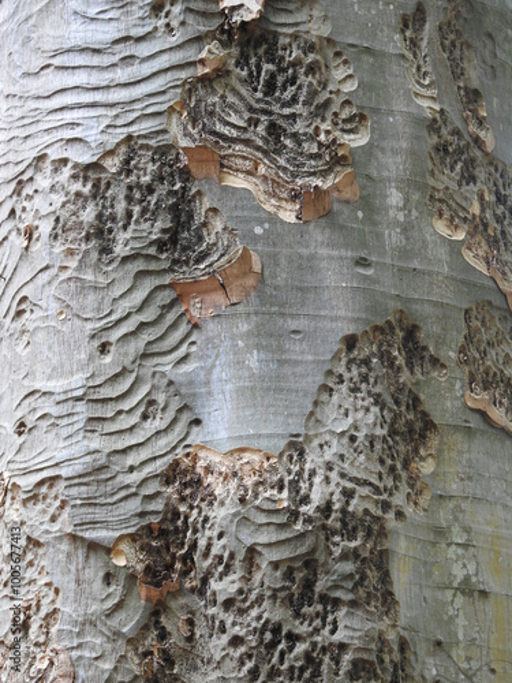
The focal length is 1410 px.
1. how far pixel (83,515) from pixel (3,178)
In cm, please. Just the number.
41
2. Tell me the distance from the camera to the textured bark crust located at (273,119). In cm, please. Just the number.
147
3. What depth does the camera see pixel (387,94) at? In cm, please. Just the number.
151
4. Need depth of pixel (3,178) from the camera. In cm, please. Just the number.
158
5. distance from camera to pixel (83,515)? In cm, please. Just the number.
142
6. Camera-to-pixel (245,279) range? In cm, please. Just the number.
143
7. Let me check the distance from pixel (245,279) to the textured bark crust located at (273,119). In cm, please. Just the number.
17
